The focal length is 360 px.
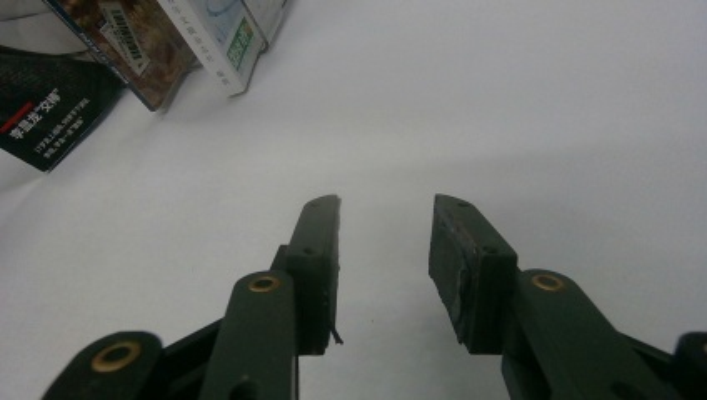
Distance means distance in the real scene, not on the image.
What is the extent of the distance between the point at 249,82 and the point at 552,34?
19.4 centimetres

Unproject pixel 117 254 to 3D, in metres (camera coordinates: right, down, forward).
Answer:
(-0.135, 0.031, 0.206)

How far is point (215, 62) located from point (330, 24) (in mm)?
92

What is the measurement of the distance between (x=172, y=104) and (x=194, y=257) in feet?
0.530

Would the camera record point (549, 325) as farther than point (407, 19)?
No

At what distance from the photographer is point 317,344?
7.6 centimetres

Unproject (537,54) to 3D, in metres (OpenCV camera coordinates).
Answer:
(0.091, -0.072, 0.178)

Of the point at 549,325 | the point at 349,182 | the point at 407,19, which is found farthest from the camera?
the point at 407,19

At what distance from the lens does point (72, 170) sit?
0.284 m

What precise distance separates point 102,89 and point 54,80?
3.3cm

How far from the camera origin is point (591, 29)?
0.175m

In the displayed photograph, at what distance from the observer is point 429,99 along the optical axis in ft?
0.614

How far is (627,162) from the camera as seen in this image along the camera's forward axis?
13.2cm

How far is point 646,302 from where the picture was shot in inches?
4.18

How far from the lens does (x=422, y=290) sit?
0.434 ft

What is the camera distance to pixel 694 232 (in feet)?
0.368

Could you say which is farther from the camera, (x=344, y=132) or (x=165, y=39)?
(x=165, y=39)

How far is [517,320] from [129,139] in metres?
0.303

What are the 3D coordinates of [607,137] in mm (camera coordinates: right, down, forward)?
(99, -25, 140)

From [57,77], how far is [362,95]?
10.29 inches

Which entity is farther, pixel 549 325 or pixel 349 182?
pixel 349 182

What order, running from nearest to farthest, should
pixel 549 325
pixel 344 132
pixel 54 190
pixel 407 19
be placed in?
pixel 549 325
pixel 344 132
pixel 407 19
pixel 54 190

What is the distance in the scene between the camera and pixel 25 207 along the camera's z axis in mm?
277
